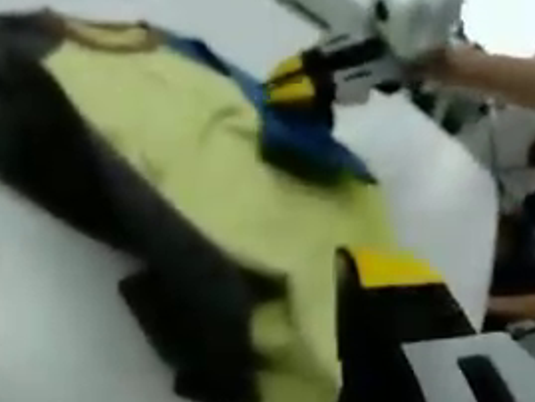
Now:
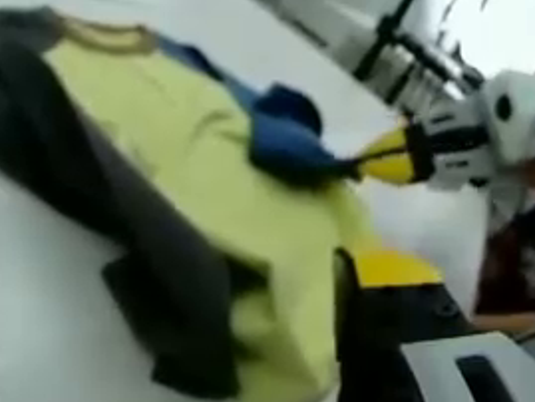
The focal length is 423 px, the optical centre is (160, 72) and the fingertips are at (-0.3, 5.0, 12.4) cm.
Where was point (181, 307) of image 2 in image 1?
[199, 318]
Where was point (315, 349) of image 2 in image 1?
[327, 353]
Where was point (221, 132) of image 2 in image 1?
[231, 128]
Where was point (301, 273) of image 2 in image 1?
[316, 277]
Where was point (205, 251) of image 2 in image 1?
[218, 259]
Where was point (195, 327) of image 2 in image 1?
[214, 338]
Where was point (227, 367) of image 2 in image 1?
[247, 377]
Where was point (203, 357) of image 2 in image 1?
[223, 368]
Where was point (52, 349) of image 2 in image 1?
[68, 361]
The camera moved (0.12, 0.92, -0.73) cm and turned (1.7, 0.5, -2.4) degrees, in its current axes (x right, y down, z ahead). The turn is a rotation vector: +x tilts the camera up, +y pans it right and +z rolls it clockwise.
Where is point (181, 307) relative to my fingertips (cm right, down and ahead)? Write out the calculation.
Match in image 1: (199, 318)
Lens distortion: too large to triangulate
Depth by eye ≈ 16.0 cm
Right of the camera ≈ 0.9 cm
Down from the camera ≈ 10.0 cm
Offset = (right, down, depth) - fingertips = (0.9, 10.0, 16.0) - (-0.3, 5.0, 12.4) = (1.2, 5.0, 3.6) cm
Between the fingers? no
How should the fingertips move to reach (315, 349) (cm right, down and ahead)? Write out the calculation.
Match in image 1: (327, 353)
Lens distortion: too large to triangulate
Depth by eye ≈ 17.7 cm
Right of the camera ≈ 8.2 cm
Down from the camera ≈ 14.6 cm
Offset = (right, down, depth) - fingertips = (8.2, 14.6, 17.7) - (-0.3, 5.0, 12.4) = (8.5, 9.6, 5.3) cm
Between the fingers? no
